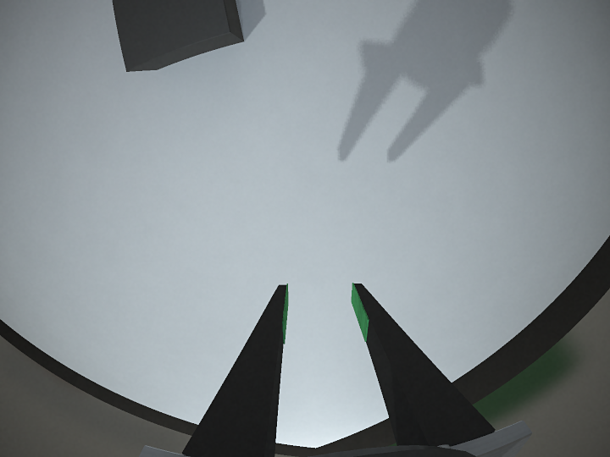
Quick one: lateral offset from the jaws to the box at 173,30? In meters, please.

0.095 m left.

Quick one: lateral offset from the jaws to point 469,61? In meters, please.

0.146 m right.

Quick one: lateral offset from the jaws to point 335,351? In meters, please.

0.041 m right.

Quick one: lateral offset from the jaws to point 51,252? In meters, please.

0.373 m left.

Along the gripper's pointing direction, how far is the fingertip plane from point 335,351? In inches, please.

Approx. 8.0 in.

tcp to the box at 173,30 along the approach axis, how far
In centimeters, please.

Approx. 1.8 cm.

